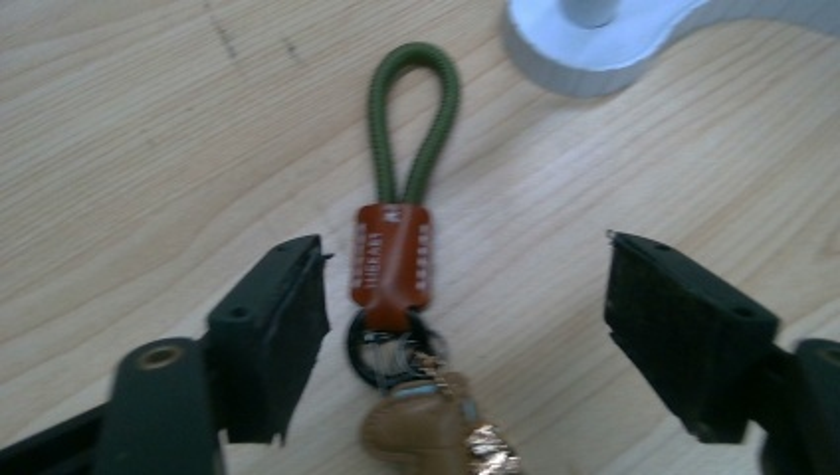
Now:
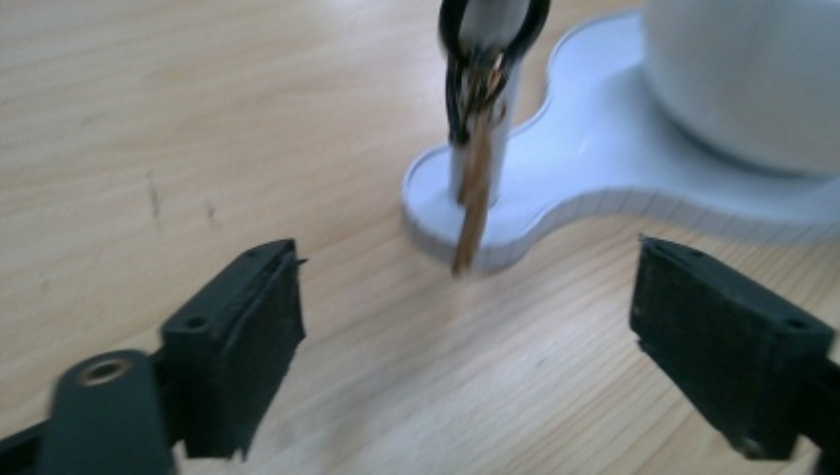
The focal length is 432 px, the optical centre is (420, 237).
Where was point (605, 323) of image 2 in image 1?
[721, 147]
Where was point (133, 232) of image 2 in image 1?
[216, 77]
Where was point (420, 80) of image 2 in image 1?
out of view
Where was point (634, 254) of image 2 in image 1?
[762, 66]
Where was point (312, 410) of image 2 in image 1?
[445, 243]
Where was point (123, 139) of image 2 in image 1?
out of view
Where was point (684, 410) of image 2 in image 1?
[797, 225]
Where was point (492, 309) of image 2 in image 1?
[608, 137]
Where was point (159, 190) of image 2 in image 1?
[226, 25]
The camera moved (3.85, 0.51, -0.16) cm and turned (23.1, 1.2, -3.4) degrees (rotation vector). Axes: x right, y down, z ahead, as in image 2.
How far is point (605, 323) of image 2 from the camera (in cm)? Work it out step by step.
In image 1: (721, 147)
Lens distortion: small
Without the rotation = (721, 147) rotated by (-23.1, -1.2, 3.4) degrees = (709, 341)
Shift in x = 709 - 605 = 104 px
Pixels from centre = 709 - 420 = 289 px
Depth = (focal length * move right - pixels from centre * move ahead) / shift = (432 * 3.85 - 289 * (-0.16)) / 104 = (1663.2 - (-46.24)) / 104 = 1709.44 / 104 = 16.4 cm
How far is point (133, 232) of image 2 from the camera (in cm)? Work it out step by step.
In image 1: (216, 77)
Lens distortion: small
Without the rotation = (216, 77) rotated by (-23.1, -1.2, 3.4) degrees = (223, 246)
Shift in x = 223 - 133 = 90 px
Pixels from centre = 223 - 420 = -197 px
Depth = (focal length * move right - pixels from centre * move ahead) / shift = (432 * 3.85 - (-197) * (-0.16)) / 90 = (1663.2 - 31.52) / 90 = 1631.68 / 90 = 18.1 cm
